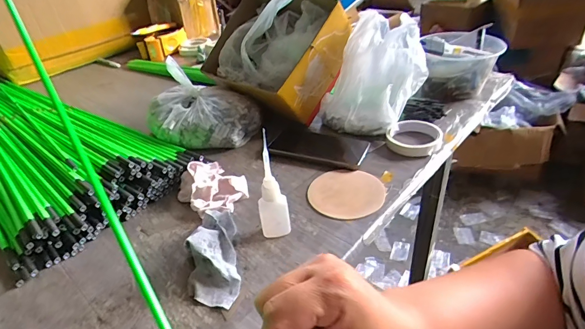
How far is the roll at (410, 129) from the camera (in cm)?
60.7
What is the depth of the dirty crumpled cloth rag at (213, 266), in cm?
43.4
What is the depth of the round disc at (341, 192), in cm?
53.2
